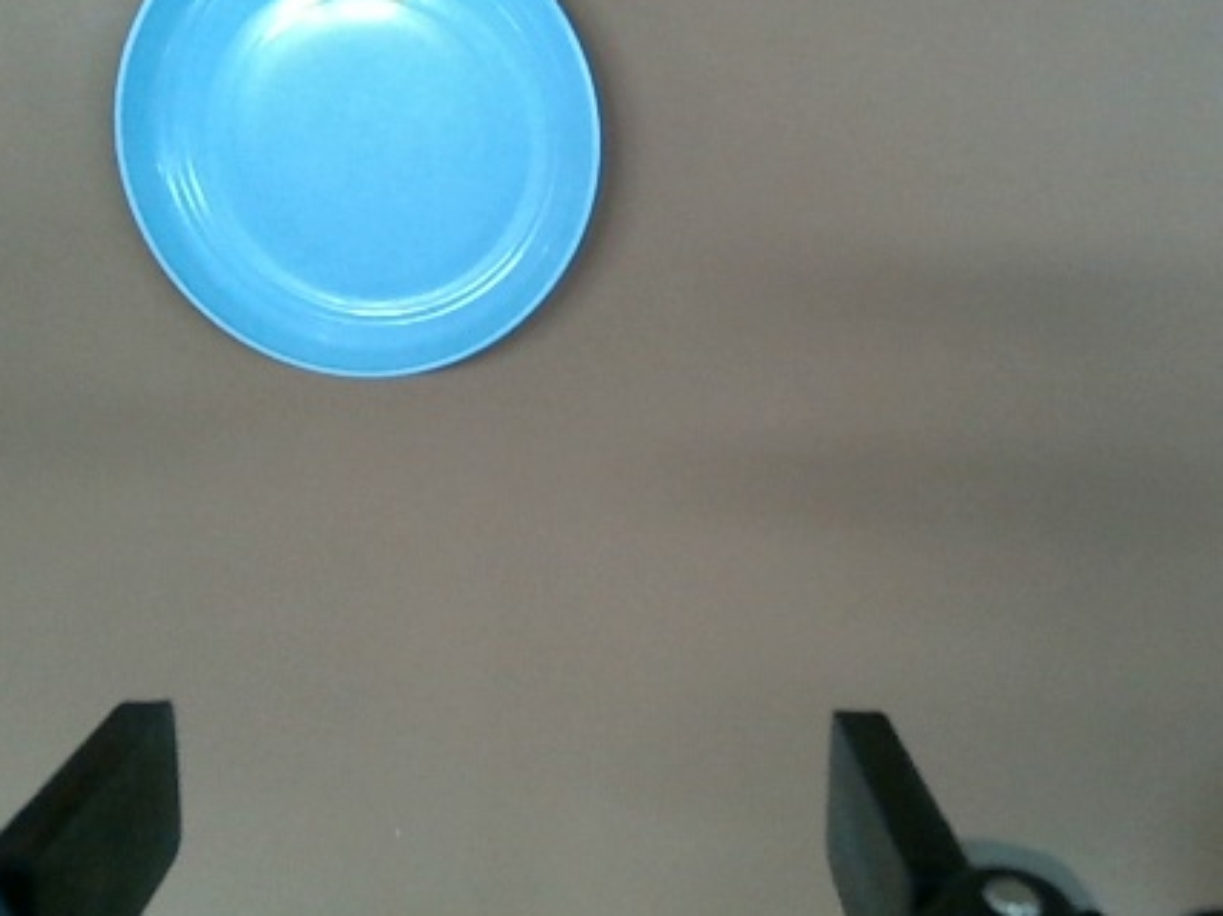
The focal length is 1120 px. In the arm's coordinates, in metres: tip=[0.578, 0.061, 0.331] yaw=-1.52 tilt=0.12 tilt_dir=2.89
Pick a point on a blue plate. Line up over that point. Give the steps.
Blue plate: at (360, 127)
Spot straight below the gripper: (582, 290)
Error right in the picture ≈ -0.093 m
Error up in the picture ≈ 0.072 m
Picture right, in the arm's axes = (cos(yaw), sin(yaw)) = (cos(-1.52), sin(-1.52)) = (0.051, -0.999)
Picture up, in the arm's axes = (-sin(yaw), cos(yaw)) = (0.999, 0.051)
Move = error right × picture right + error up × picture up = -0.093 × (0.051, -0.999) + 0.072 × (0.999, 0.051) = (0.067, 0.097) m
New position = tip + move = (0.578, 0.061) + (0.067, 0.097) = (0.645, 0.158) m
Distance to move = √(0.067² + 0.097²) = 0.118 m
Lined up already (within 0.02 m)? 0.118 ≥ 0.02, so no
